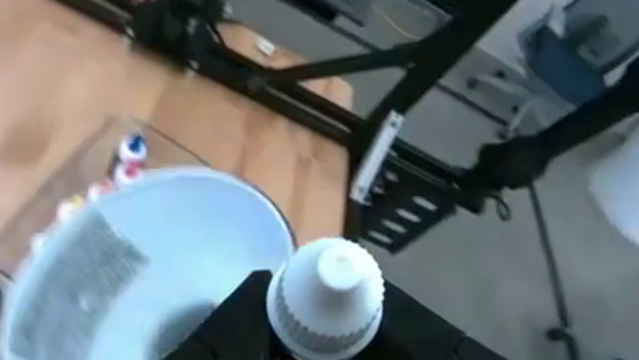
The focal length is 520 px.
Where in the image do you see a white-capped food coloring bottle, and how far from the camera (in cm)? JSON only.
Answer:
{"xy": [328, 302], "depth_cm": 7.7}

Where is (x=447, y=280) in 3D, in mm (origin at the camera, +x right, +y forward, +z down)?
(514, 2162, 411)

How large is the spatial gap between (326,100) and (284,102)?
0.088 metres

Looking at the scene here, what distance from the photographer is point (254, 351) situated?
0.238ft

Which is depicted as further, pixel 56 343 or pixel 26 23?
pixel 26 23

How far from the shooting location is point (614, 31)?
9.660 feet

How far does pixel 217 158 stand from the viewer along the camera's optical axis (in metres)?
0.750

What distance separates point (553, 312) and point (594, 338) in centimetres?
23.6

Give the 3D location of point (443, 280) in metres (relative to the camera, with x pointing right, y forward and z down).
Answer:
(0.499, 2.155, 0.410)

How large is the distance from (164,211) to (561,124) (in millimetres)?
722

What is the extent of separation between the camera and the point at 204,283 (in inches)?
10.39

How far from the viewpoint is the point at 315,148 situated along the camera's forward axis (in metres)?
0.881

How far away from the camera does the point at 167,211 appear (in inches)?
10.09

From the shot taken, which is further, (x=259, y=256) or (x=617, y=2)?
(x=617, y=2)

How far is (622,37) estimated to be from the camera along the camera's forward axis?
2.950 meters

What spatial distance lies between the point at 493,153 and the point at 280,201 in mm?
398

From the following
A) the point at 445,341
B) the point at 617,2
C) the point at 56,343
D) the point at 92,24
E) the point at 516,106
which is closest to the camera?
the point at 445,341

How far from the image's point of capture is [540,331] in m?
2.298
